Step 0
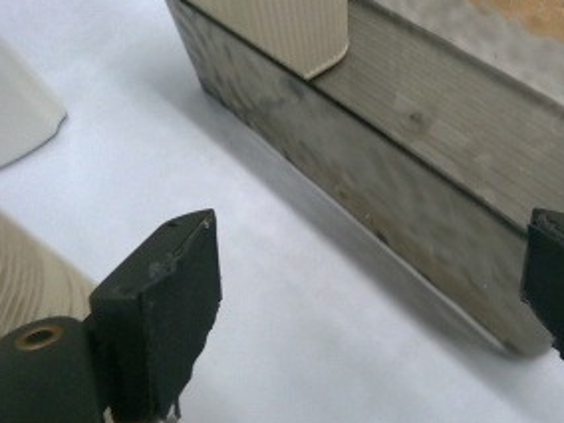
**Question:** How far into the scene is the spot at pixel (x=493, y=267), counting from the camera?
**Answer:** About 14.3 cm.

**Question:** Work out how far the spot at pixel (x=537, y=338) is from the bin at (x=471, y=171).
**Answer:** About 10.4 cm.

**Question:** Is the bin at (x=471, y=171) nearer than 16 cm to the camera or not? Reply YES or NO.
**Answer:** NO.

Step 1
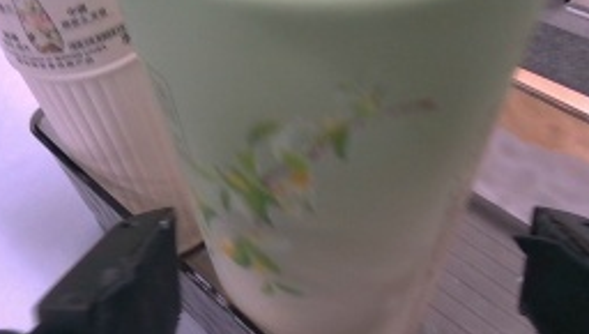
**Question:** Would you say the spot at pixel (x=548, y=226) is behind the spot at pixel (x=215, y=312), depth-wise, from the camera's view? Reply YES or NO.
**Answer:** NO.

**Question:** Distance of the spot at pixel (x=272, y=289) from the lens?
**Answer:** About 12.6 cm.

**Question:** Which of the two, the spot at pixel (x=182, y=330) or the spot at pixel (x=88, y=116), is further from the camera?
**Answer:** The spot at pixel (x=182, y=330).

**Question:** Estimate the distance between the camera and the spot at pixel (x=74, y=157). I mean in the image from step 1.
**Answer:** About 19.7 cm.

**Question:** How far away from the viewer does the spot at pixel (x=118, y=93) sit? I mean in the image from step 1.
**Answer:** About 16.9 cm.

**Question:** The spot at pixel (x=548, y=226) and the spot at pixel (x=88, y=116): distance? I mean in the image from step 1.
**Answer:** About 14.8 cm.

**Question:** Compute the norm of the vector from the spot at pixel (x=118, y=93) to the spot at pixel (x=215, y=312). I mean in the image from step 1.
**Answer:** About 8.0 cm.

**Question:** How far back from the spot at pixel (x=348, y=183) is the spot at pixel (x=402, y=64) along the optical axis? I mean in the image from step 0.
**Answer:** About 8.3 cm.

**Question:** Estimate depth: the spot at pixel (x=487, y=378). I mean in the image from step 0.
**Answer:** About 17.4 cm.

